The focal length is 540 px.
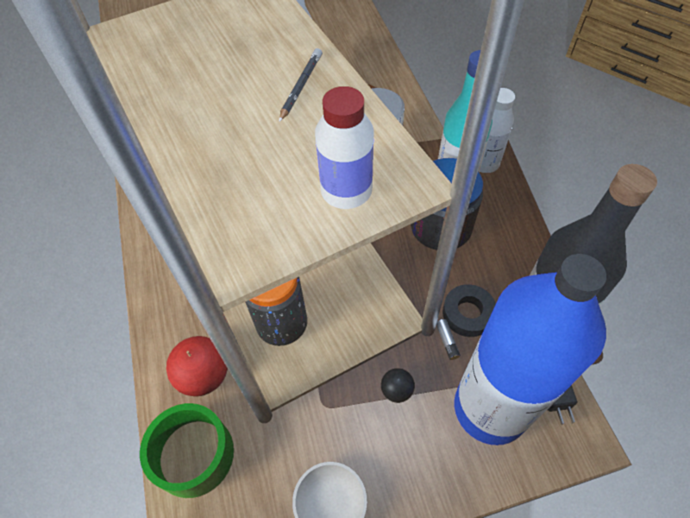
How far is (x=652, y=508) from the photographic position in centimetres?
132.8

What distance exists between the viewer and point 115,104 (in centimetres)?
23.1

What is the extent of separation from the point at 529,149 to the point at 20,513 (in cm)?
191.8

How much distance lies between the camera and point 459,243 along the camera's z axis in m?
0.738

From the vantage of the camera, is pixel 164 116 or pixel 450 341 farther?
pixel 450 341

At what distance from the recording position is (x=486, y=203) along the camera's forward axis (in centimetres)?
79.4

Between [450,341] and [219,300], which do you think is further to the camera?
[450,341]

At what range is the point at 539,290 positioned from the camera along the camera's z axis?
1.323 ft

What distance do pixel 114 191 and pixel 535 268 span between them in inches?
67.32

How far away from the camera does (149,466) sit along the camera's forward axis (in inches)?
22.23

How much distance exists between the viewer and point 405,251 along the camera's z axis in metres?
0.753

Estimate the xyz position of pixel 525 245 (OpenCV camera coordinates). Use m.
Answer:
(0.253, -0.019, 0.753)

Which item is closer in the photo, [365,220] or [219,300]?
[219,300]

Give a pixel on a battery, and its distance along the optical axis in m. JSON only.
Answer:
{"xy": [448, 339], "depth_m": 0.666}

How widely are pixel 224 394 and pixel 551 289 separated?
1.378 ft

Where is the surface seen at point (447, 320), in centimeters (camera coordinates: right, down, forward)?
(13.0, 7.8, 68.5)

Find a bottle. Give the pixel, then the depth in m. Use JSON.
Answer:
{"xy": [345, 148], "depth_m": 0.393}

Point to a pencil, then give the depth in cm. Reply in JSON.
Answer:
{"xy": [300, 83], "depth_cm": 52.4}

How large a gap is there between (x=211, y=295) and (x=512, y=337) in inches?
9.14

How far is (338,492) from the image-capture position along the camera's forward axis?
1.926 ft
